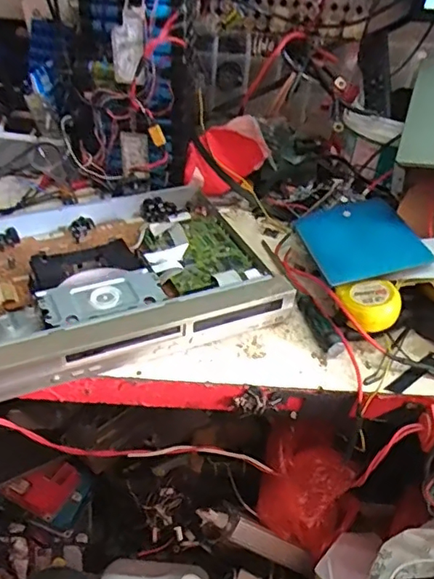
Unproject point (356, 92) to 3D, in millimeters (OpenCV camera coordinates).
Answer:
(211, -291, 855)

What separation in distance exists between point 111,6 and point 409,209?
44.9 cm

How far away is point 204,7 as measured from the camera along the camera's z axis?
83.9cm

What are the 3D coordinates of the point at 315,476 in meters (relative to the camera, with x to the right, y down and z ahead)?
(0.140, 0.267, 0.734)

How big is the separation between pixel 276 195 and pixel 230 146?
10.5 centimetres

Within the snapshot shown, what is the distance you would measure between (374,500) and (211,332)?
44.3 cm

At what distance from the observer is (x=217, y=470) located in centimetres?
84.3

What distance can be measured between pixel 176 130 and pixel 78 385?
1.293 feet

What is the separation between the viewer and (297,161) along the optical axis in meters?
0.846

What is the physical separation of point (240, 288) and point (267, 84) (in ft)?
1.259

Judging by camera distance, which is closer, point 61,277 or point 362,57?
point 61,277

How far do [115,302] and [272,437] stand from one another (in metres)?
0.337

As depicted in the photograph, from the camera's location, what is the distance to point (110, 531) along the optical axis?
1.054 m

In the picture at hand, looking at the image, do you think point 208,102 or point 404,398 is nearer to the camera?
point 404,398

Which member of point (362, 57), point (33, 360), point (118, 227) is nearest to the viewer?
point (33, 360)

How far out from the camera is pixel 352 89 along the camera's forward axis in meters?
0.852

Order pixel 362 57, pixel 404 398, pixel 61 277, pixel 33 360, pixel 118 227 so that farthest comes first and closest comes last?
pixel 362 57 → pixel 118 227 → pixel 61 277 → pixel 404 398 → pixel 33 360

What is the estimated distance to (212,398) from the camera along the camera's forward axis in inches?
23.40

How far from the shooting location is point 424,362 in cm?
63.0

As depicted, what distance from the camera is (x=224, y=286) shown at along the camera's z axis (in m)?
0.635

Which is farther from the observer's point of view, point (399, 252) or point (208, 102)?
point (208, 102)

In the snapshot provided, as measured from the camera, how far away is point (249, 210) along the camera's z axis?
0.858 metres

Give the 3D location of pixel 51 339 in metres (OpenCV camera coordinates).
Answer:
(-0.171, 0.053, 0.552)
